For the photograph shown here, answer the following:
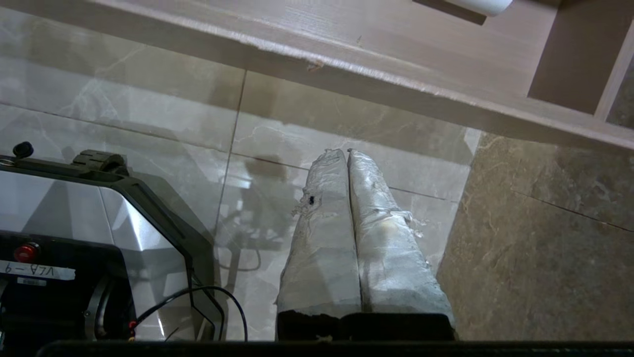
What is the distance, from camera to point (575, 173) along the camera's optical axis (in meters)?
0.506

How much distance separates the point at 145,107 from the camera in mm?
667

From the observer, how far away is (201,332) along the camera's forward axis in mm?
574

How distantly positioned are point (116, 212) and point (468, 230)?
70.6 cm

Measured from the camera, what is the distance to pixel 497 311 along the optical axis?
59.9cm

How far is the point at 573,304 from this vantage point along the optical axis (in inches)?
18.28

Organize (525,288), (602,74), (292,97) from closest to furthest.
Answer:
1. (602,74)
2. (525,288)
3. (292,97)

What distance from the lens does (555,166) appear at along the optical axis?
0.549 meters

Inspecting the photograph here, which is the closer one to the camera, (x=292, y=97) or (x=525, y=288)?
(x=525, y=288)

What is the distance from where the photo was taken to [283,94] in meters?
0.696

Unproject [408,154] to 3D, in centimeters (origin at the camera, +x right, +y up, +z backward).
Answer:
(21.1, 5.9, -75.7)

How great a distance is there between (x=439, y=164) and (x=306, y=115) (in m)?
0.341

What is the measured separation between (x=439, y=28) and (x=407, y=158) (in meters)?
0.346

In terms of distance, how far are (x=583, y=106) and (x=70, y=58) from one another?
34.24 inches

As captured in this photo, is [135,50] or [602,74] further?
[135,50]

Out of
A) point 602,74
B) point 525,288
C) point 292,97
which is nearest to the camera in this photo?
point 602,74

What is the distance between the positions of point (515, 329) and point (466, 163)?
0.378m

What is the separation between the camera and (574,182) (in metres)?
0.505

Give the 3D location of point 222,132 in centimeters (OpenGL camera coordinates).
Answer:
(-21.0, 10.3, -69.6)

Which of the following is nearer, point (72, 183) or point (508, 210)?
point (72, 183)

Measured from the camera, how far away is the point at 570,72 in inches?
16.52

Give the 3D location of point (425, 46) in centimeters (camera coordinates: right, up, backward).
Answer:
(15.3, 19.1, -45.9)

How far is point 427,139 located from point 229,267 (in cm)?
55.7
